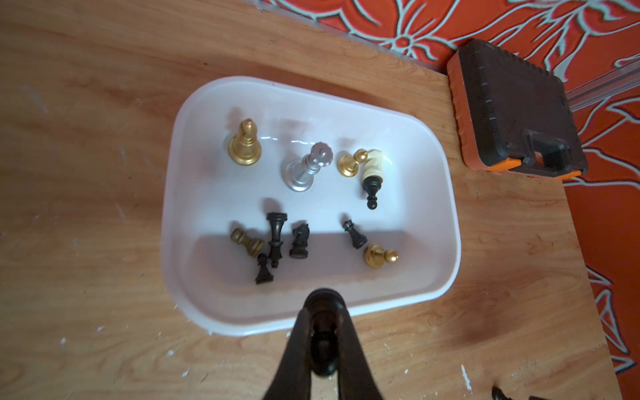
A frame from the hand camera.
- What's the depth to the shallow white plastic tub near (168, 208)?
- around 12.9 cm
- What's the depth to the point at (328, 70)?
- around 28.4 cm
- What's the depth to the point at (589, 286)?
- around 42.6 cm
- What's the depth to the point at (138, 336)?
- around 16.2 cm
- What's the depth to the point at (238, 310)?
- around 15.1 cm
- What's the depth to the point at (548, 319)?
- around 35.3 cm
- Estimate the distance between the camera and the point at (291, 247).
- around 21.4 cm
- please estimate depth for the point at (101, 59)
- around 18.9 cm
